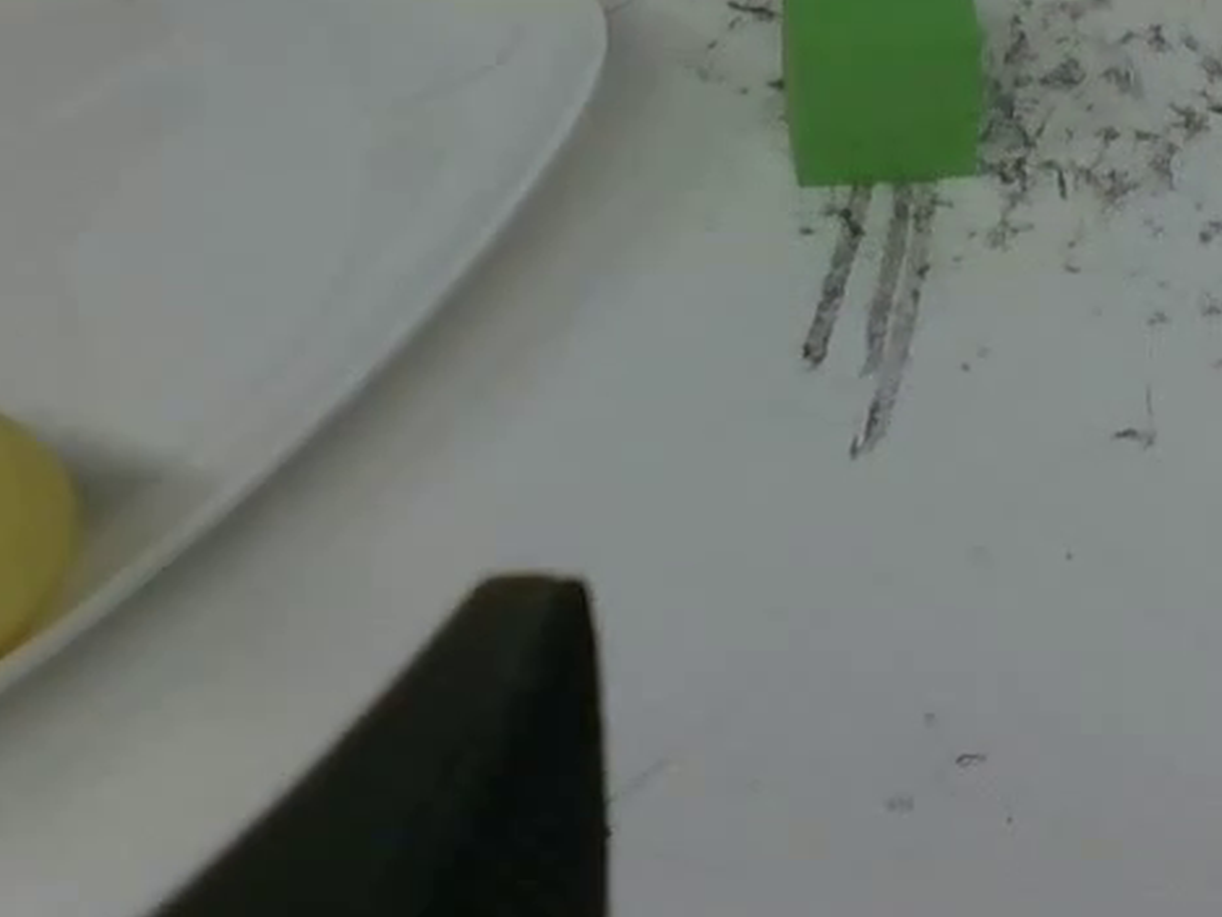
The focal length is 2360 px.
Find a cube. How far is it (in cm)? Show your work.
Position in the image: (883, 24)
Edges: (786, 63), (981, 55)
Apparent size = sqrt((981 - 786)**2 + (63 - 55)**2) = 195 px
Physical size ~ 3.6 cm
Distance = focal length * physical size / apparent size = 2360 * 3.6 / 195 = 43.6 cm
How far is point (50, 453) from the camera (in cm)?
36.4
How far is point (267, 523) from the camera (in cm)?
39.1
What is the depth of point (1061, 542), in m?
0.395
